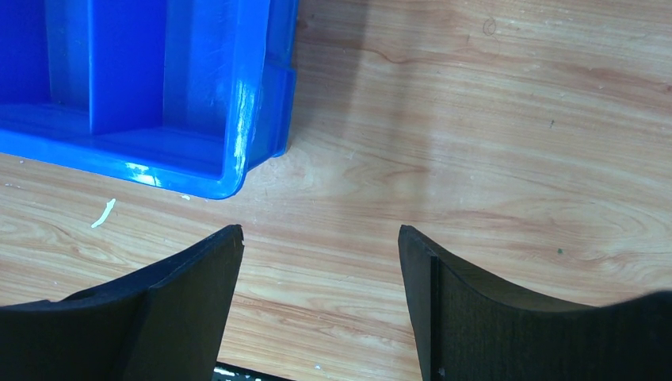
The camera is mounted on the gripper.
fingertip approach offset of the blue plastic bin @ (147, 82): 9.8cm
sideways move to the blue plastic bin @ (147, 82): left: 10.6cm
